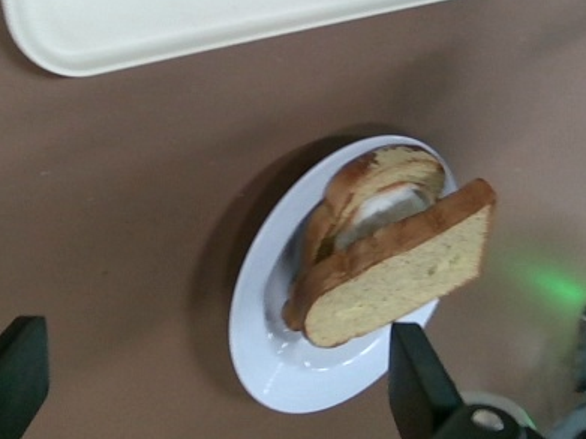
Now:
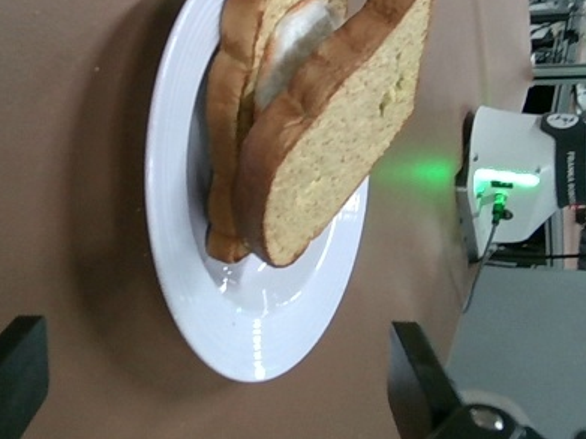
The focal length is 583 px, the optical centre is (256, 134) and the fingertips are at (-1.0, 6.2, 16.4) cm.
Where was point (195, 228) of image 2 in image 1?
[275, 299]
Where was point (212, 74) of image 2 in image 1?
[312, 216]
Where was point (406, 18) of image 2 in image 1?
[455, 228]
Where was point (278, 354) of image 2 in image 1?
[294, 399]
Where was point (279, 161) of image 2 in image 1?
[320, 294]
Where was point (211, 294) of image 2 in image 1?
[263, 347]
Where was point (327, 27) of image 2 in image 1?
[409, 206]
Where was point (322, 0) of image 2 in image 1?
[412, 186]
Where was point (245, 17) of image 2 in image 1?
[340, 192]
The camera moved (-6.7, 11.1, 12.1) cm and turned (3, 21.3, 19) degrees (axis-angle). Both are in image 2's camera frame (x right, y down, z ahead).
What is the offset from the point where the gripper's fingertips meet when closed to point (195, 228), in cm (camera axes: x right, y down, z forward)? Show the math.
In image 1: (275, 299)
Lens distortion: small
Corrected for the turn = (275, 299) rotated by (-3, -21.3, -19) degrees = (116, 361)
Parallax in y = 361 − 228 = 133 px
Pixels from centre = 361 − 134 = 227 px
Depth = (focal length × move down − pixels from centre × move ahead) ÷ parallax = (583 × 11.1 − 227 × 12.1) ÷ 133 = (6471.3 − 2746.7) ÷ 133 = 3724.6 ÷ 133 = 28.0 cm
Right of the camera = (x − centre x) × depth ÷ focal length = (195 − 256) × 28.0 ÷ 583 = -2.9 cm
Down from the camera = (y − centre y) × depth ÷ focal length = (228 − 134) × 28.0 ÷ 583 = 4.5 cm
From the fingertips = (right, down, depth) − fingertips = (-2.9, 4.5, 28.0) − (-1.0, 6.2, 16.4) = (-1.9, -1.7, 11.6) cm
Between the fingers? no
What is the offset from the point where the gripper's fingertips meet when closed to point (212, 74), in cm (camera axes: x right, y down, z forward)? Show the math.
In image 1: (312, 216)
Lens distortion: small
Corrected for the turn = (312, 216) rotated by (-3, -21.3, -19) degrees = (125, 263)
Parallax in y = 263 − 74 = 189 px
Pixels from centre = 263 − 134 = 129 px
Depth = (focal length × move down − pixels from centre × move ahead) ÷ parallax = (583 × 11.1 − 129 × 12.1) ÷ 189 = (6471.3 − 1560.9) ÷ 189 = 4910.4 ÷ 189 = 26.0 cm
Right of the camera = (x − centre x) × depth ÷ focal length = (212 − 256) × 26.0 ÷ 583 = -2.0 cm
Down from the camera = (y − centre y) × depth ÷ focal length = (74 − 134) × 26.0 ÷ 583 = -2.7 cm
From the fingertips = (right, down, depth) − fingertips = (-2.0, -2.7, 26.0) − (-1.0, 6.2, 16.4) = (-1.0, -8.9, 9.6) cm
Between the fingers? no
